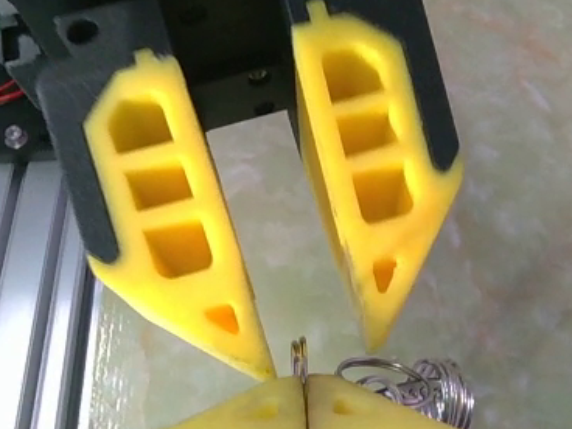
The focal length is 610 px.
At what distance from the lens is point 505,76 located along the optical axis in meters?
0.396

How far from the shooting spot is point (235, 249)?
11.2cm

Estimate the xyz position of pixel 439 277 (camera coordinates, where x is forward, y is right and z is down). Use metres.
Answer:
(0.322, 0.081, 0.033)

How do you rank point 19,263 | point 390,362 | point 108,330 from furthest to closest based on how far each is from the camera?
point 19,263
point 108,330
point 390,362

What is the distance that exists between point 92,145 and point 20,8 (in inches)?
1.29

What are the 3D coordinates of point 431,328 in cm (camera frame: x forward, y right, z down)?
(30.8, 7.3, 5.7)

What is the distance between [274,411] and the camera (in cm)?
8.2

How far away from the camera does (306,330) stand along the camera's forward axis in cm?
30.8

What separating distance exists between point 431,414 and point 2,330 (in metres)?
0.215

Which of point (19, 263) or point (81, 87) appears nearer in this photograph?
point (81, 87)

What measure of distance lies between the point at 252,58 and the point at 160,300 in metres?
0.070

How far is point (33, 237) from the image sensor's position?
34.1 cm

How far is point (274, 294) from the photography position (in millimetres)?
319

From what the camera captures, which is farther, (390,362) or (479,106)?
(479,106)

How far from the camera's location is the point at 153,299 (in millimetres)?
109

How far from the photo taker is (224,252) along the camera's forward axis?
11.1cm

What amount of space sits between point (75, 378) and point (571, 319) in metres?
0.249

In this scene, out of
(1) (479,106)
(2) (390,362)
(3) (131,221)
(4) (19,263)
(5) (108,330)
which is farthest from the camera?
(1) (479,106)

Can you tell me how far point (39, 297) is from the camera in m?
0.321

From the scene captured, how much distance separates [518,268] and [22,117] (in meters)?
0.303

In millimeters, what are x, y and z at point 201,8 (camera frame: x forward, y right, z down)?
(130, -19, -45)

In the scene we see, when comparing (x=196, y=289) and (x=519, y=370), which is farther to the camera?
(x=519, y=370)
